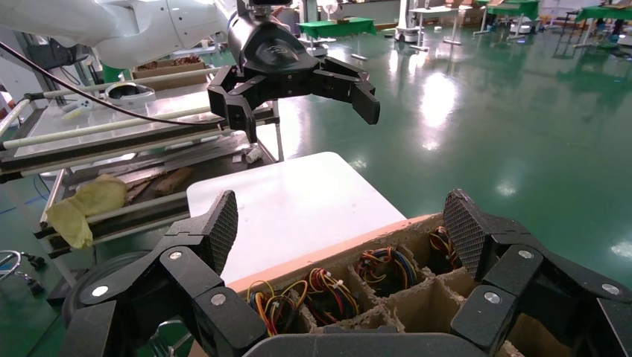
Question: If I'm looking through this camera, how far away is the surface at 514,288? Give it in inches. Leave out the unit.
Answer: 3.2

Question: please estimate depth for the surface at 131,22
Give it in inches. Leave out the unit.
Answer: 16.1

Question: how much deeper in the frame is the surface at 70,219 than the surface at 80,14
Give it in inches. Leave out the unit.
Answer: 37.7

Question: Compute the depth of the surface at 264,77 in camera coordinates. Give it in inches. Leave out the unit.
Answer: 11.0

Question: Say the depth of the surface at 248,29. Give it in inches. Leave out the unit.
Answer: 11.9

